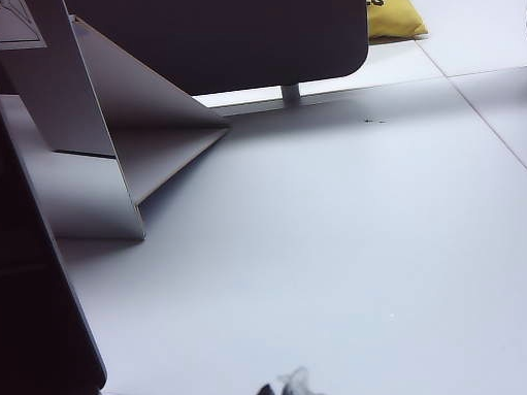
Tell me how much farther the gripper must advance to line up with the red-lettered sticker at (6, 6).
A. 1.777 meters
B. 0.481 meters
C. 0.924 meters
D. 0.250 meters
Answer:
D. 0.250 meters
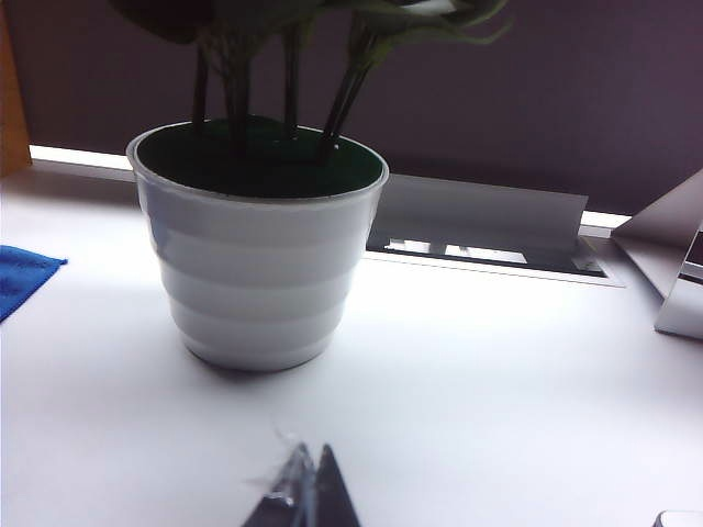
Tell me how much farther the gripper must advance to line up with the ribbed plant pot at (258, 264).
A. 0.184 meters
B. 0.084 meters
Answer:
A. 0.184 meters
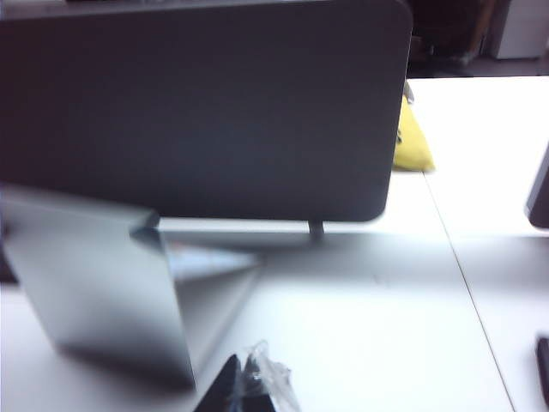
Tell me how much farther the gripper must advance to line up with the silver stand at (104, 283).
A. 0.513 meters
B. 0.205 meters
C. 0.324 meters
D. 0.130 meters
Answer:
B. 0.205 meters
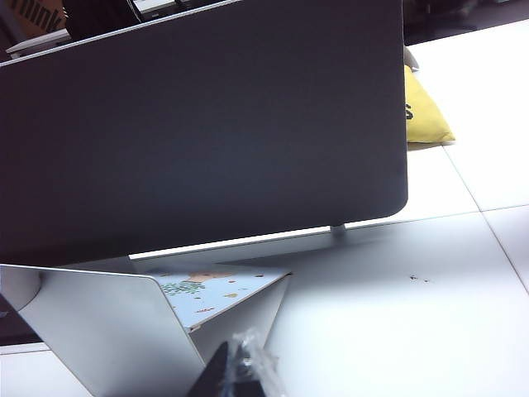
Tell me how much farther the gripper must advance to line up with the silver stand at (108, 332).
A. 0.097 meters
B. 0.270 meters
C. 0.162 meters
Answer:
C. 0.162 meters
